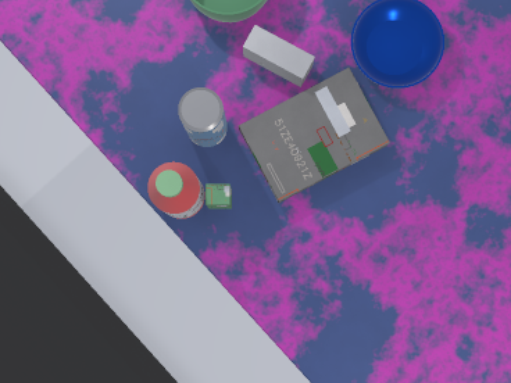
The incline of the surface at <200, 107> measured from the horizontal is 0°.
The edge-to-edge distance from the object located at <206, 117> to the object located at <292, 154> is 15 mm.
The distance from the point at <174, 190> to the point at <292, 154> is 203 mm.
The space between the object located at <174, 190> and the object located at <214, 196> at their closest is 6 mm.
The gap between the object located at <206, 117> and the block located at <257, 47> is 79 mm.
